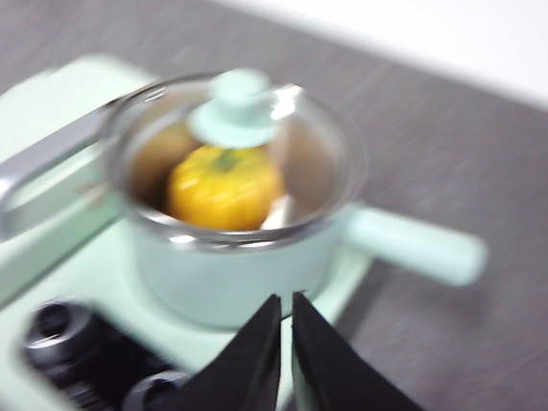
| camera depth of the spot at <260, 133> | 24.8 centimeters |
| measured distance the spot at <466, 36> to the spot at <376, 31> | 13.4 centimeters |
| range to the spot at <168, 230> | 22.6 centimeters |
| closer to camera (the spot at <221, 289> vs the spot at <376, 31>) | the spot at <221, 289> |
